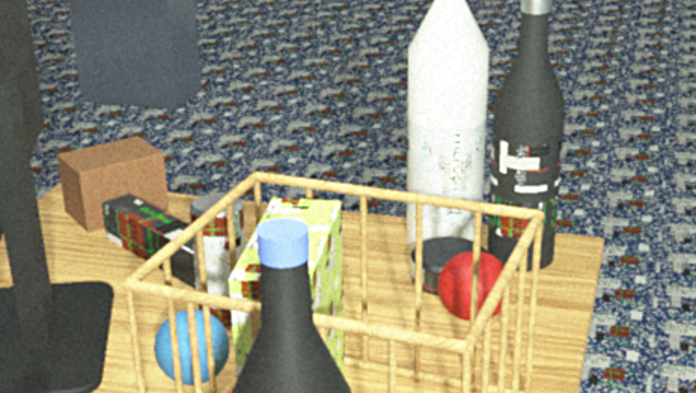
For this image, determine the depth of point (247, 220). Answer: Roughly 1340 mm.
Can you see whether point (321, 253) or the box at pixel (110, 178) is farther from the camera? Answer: The box at pixel (110, 178).
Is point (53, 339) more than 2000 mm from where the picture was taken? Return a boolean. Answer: False
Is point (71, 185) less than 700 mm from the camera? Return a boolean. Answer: False
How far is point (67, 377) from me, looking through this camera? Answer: Roughly 1004 mm.
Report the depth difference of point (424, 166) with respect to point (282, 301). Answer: Roughly 588 mm.
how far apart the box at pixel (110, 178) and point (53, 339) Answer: Roughly 293 mm.
